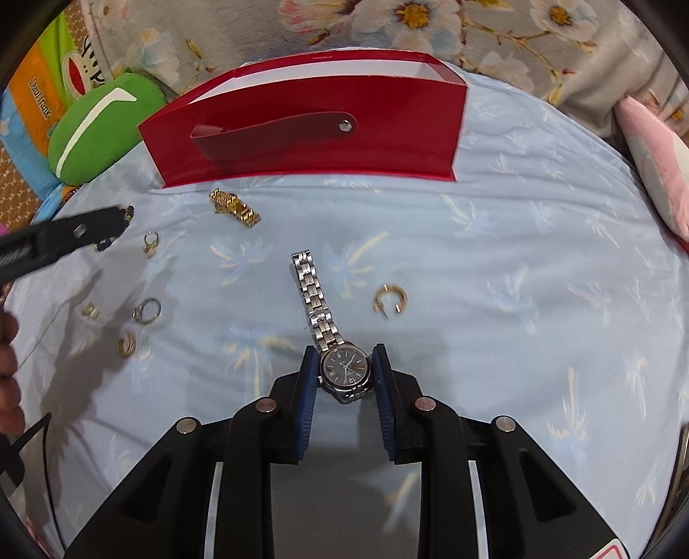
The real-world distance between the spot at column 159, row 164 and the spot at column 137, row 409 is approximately 25.9 centimetres.
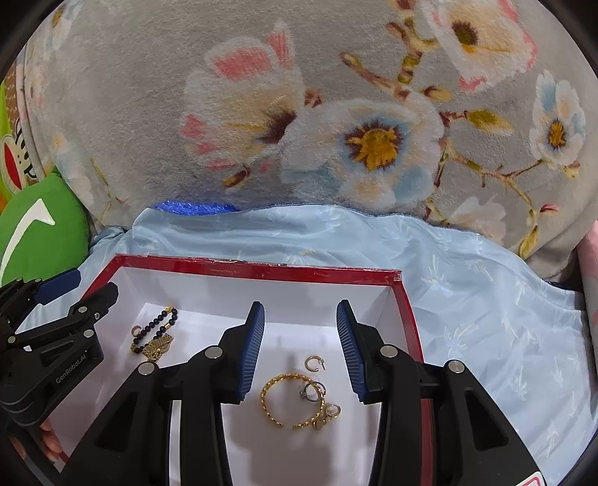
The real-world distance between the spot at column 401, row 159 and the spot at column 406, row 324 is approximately 20.4 centimetres.
